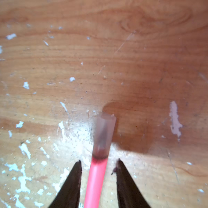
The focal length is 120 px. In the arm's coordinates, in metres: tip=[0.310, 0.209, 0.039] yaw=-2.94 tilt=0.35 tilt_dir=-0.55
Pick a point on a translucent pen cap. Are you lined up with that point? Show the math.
Translucent pen cap: at (103, 133)
Where the gripper would land: (99, 161)
Gap right in the picture ~ 0.003 m
Gap up in the picture ~ 0.023 m
Picture right, in the arm's axes = (cos(yaw), sin(yaw)) = (cos(-2.94), sin(-2.94)) = (-0.980, -0.200)
Picture up, in the arm's axes = (-sin(yaw), cos(yaw)) = (0.200, -0.980)
Move = gap right * picture right + gap up * picture up = 0.003 * (-0.980, -0.200) + 0.023 * (0.200, -0.980) = (0.002, -0.023) m
Target = tip + move = (0.310, 0.209) + (0.002, -0.023) = (0.312, 0.186) m
Length of the move = sqrt(0.002**2 + (-0.023)**2) = 0.023 m
Lined up (within 0.02 m)? 0.023 >= 0.02, so no
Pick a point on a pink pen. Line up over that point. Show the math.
Pink pen: at (95, 179)
Where the gripper would land: (99, 161)
Gap right in the picture ~ -0.003 m
Gap up in the picture ~ -0.018 m
Picture right, in the arm's axes = (cos(yaw), sin(yaw)) = (cos(-2.94), sin(-2.94)) = (-0.980, -0.200)
Picture up, in the arm's axes = (-sin(yaw), cos(yaw)) = (0.200, -0.980)
Move = gap right * picture right + gap up * picture up = -0.003 * (-0.980, -0.200) + (-0.018) * (0.200, -0.980) = (-0.001, 0.018) m
Target = tip + move = (0.310, 0.209) + (-0.001, 0.018) = (0.309, 0.227) m
Length of the move = sqrt((-0.001)**2 + 0.018**2) = 0.018 m
Lined up to begin with (within 0.02 m)? 0.018 < 0.02, so yes
